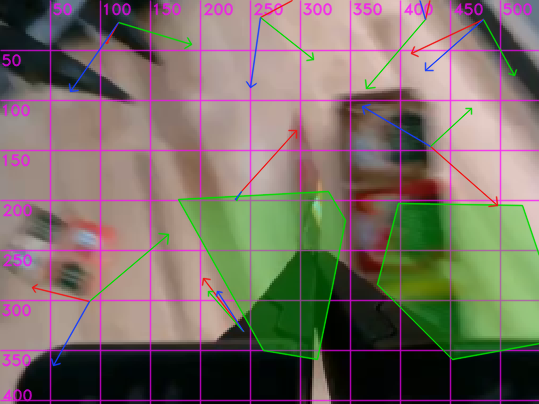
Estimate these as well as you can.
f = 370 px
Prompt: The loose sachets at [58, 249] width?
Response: 3.0 inches

